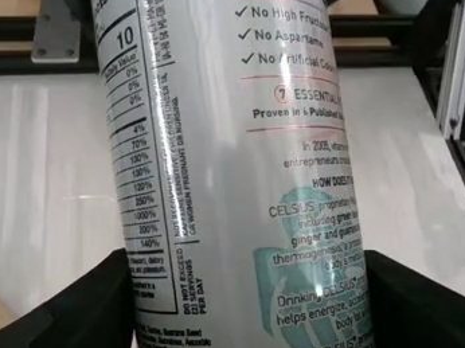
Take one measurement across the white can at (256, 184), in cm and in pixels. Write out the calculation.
Real span ≈ 4.6 cm
Endpoints: (119, 202), (349, 172)
Span in the image = sqrt((349 - 119)^2 + (202 - 172)^2) = 232 px
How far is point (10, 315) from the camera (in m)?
0.312
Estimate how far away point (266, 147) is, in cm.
7.5
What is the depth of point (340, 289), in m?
0.077
